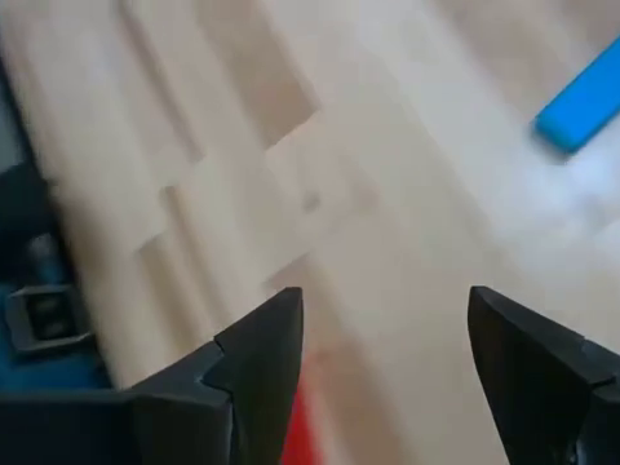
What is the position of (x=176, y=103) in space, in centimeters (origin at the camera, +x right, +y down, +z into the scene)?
(-9.9, -9.6, 32.0)

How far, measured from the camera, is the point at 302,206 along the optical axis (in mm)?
265

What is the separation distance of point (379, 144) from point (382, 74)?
0.141 feet

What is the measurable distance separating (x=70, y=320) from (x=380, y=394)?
0.227m

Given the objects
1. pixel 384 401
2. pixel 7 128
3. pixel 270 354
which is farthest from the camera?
pixel 7 128

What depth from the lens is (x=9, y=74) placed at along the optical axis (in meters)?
0.418

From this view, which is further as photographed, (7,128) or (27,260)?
(7,128)

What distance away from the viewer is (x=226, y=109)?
0.980 ft

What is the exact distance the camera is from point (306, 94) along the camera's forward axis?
27.1cm

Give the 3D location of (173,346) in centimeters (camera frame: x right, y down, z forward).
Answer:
(-9.5, 8.0, 30.1)

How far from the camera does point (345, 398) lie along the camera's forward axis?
24.2 cm

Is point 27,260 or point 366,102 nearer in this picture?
point 366,102

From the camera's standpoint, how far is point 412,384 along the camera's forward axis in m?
0.225

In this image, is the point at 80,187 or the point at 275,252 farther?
the point at 80,187

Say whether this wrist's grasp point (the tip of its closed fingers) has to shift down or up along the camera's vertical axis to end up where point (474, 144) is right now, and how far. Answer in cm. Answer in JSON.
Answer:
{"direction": "up", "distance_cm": 6.7}

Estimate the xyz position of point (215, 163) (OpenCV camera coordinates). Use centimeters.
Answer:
(-6.6, -4.8, 29.9)

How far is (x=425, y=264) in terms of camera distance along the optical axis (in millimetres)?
228

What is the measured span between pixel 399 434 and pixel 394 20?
0.241 m

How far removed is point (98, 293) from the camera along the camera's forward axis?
338 millimetres

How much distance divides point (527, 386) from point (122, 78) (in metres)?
0.369

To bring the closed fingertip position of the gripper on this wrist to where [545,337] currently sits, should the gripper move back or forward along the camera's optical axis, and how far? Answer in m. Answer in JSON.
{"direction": "back", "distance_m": 0.036}

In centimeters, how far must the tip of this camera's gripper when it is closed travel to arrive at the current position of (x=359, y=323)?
13.9

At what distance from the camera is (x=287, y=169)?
0.272 metres

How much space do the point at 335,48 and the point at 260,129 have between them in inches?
2.81

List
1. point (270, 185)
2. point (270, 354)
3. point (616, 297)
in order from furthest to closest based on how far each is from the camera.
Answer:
point (270, 185)
point (616, 297)
point (270, 354)

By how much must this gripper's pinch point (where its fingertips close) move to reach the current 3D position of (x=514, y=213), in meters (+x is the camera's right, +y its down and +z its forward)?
(0.087, -0.029, 0.101)

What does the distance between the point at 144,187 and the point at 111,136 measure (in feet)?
0.192
